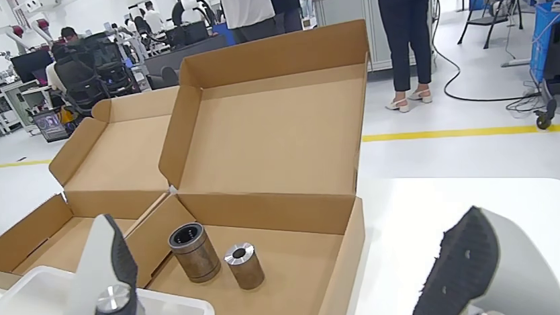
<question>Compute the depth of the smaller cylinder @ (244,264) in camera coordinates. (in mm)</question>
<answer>392 millimetres</answer>
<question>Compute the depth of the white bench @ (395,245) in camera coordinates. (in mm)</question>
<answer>423 millimetres</answer>
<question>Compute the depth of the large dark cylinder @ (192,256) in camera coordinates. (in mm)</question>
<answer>422 millimetres</answer>
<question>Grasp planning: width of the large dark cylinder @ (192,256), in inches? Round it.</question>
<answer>2 inches</answer>
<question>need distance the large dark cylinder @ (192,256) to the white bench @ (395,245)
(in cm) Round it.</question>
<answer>27 centimetres</answer>
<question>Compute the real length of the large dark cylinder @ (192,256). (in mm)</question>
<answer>84 millimetres</answer>
